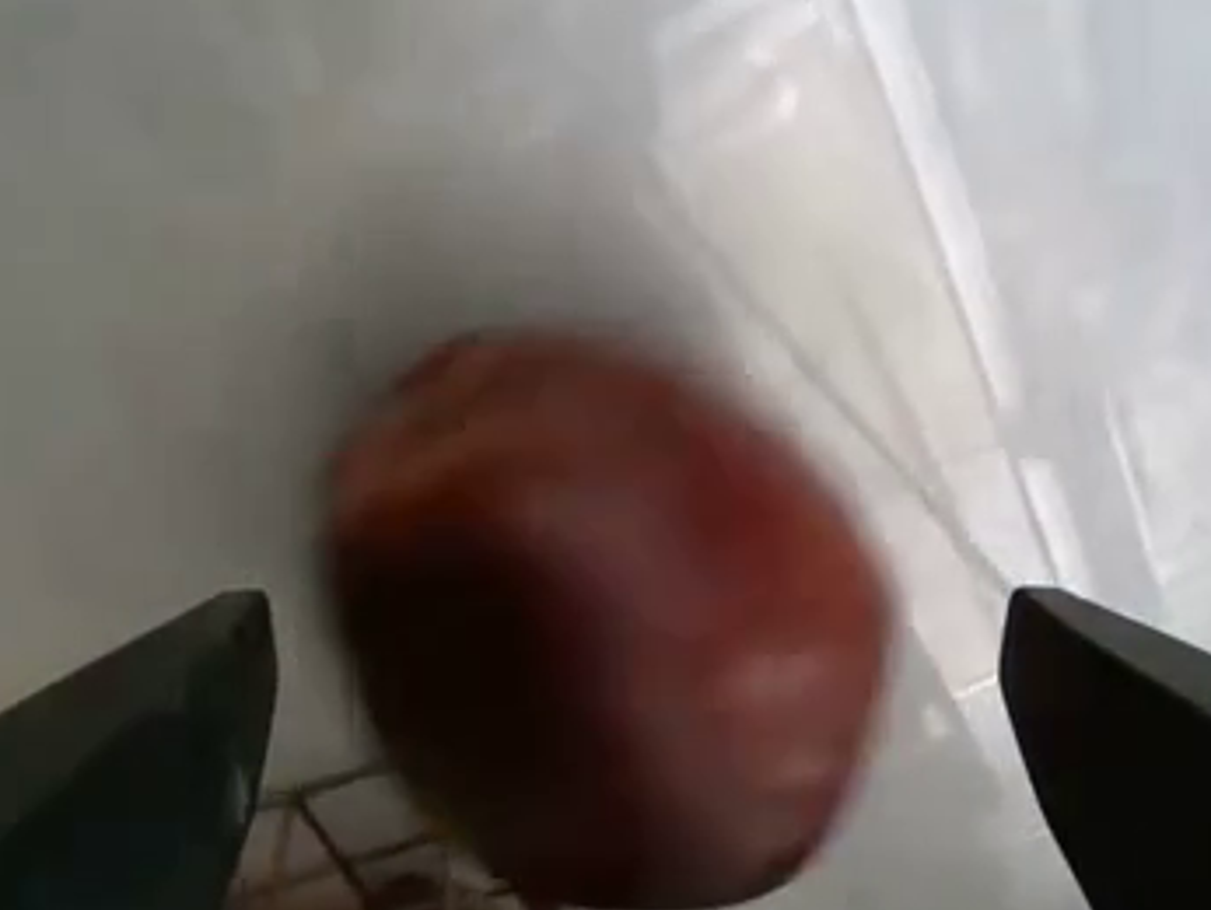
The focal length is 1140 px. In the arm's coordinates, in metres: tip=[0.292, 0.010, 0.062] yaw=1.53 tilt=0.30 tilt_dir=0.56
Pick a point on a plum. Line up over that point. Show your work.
Plum: at (607, 673)
Spot straight below the gripper: (592, 498)
Error right in the picture: about 0.001 m
Error up in the picture: about -0.018 m
Picture right, in the arm's axes = (cos(yaw), sin(yaw)) = (cos(1.53), sin(1.53)) = (0.041, 0.999)
Picture up, in the arm's axes = (-sin(yaw), cos(yaw)) = (-0.999, 0.041)
Move = error right * picture right + error up * picture up = 0.001 * (0.041, 0.999) + (-0.018) * (-0.999, 0.041) = (0.018, 0.000) m
Goal = tip + move = (0.292, 0.010) + (0.018, 0.000) = (0.310, 0.010) m
Distance to move = sqrt(0.018^2 + 0.000^2) = 0.018 m
Lined up before moving (within 0.02 m)? 0.018 < 0.02, so yes
